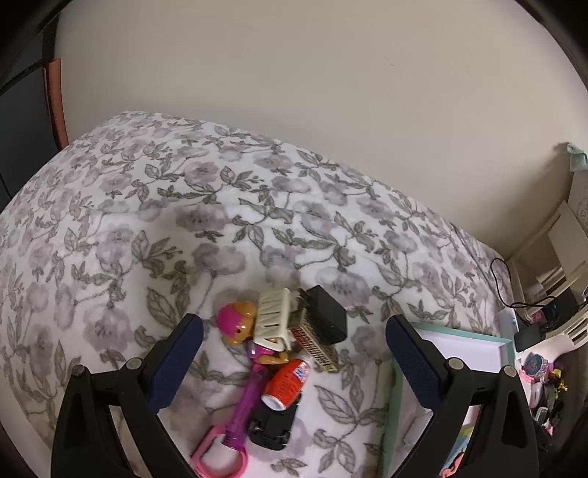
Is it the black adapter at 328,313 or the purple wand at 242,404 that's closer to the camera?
purple wand
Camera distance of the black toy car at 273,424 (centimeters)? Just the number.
14.7
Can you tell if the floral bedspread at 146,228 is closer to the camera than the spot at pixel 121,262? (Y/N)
N
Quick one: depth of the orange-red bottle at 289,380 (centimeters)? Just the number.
17.0
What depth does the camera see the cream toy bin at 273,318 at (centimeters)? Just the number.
18.8
